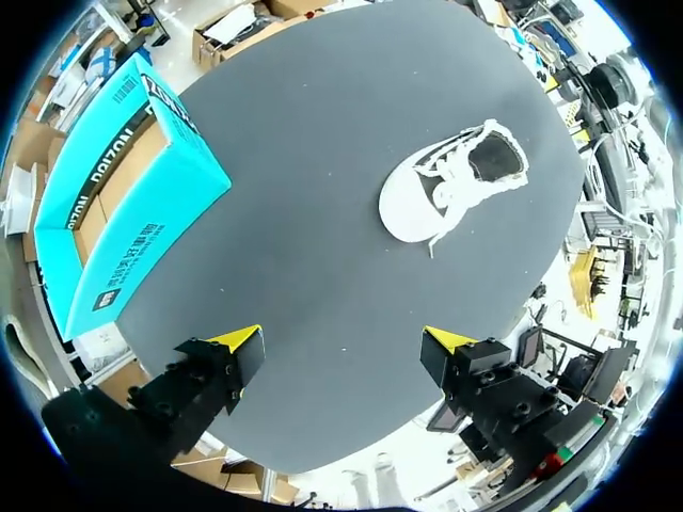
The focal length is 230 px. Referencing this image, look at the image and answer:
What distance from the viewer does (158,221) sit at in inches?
7.09

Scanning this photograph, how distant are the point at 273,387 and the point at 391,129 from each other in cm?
40.8

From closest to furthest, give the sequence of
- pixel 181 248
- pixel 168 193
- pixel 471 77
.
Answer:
pixel 168 193 < pixel 181 248 < pixel 471 77

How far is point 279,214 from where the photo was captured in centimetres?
26.8

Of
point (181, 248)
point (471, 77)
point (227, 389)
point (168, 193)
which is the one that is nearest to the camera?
point (227, 389)

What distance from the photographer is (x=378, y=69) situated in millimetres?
271

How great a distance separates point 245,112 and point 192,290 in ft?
0.855

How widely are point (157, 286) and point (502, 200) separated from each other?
56.6 cm

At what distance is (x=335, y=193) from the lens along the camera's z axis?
0.274 meters

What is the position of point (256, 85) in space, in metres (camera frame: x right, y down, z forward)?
(-0.130, -0.246, 0.253)

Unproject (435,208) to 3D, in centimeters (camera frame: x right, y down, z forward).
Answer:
(10.2, -4.6, 23.3)

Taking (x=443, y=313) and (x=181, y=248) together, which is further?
(x=443, y=313)

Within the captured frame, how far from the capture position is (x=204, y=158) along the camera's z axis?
189mm

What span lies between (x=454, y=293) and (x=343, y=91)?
339mm

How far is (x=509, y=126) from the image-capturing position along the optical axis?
30.4 centimetres

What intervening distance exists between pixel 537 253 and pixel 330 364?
16.95 inches

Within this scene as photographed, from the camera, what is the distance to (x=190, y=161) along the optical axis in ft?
0.506

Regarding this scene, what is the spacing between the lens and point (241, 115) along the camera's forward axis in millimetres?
254

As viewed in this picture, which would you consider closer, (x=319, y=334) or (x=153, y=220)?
(x=153, y=220)

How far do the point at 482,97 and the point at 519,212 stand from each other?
230 mm

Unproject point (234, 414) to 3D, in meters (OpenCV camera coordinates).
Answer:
(-0.184, 0.276, 0.271)

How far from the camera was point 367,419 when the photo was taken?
0.978 feet

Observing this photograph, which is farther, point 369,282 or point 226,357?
point 369,282
